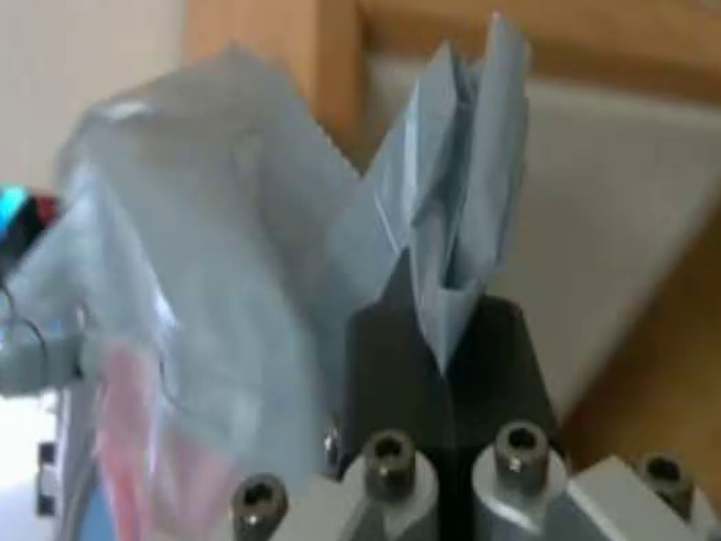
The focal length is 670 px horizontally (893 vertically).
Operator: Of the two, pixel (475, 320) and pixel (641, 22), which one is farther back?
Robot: Pixel (641, 22).
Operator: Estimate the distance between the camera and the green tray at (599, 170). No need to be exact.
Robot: Not in view.
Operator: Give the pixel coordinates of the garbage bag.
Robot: (450, 178)
